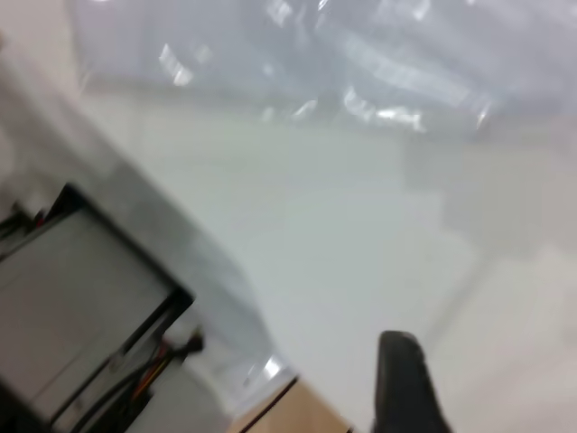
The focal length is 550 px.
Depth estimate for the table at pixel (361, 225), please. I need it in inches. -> 8in
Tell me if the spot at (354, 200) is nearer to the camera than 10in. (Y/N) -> Y
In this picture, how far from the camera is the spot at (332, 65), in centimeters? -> 19cm
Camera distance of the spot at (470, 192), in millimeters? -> 191mm
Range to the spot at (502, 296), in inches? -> 8in
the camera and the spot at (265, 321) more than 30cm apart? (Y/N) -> N
